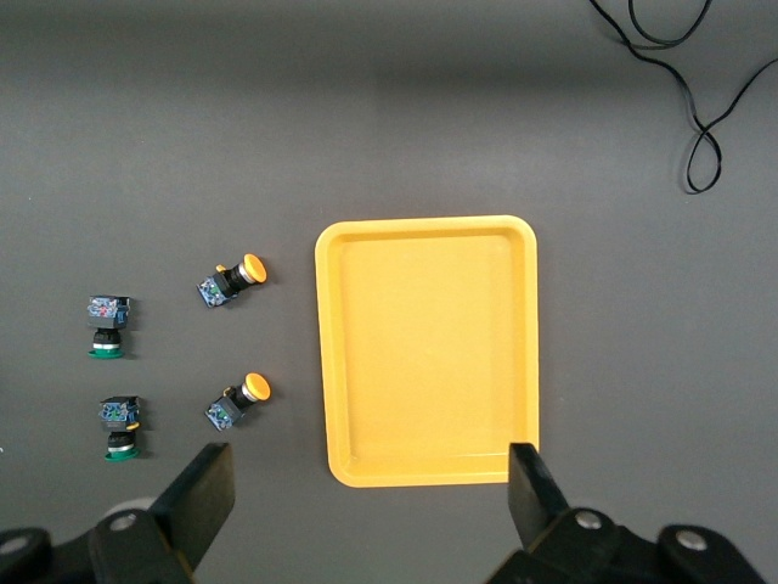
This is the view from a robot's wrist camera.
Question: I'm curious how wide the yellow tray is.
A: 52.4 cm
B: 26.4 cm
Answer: B

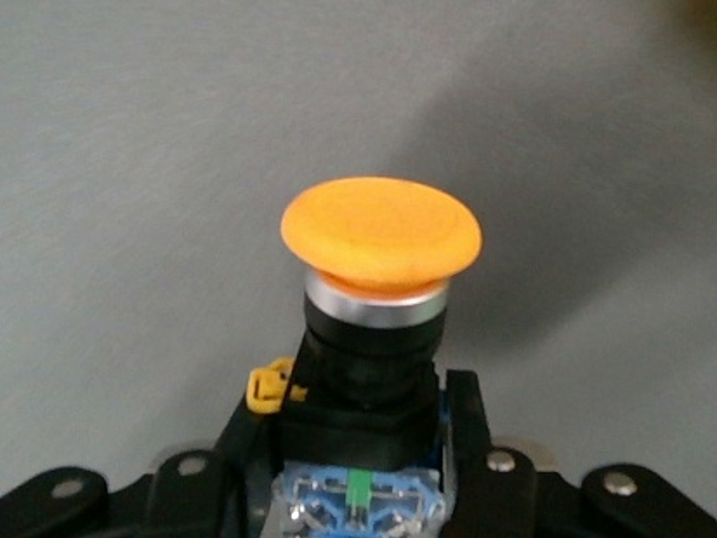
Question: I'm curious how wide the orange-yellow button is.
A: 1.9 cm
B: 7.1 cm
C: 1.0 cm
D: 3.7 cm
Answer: D

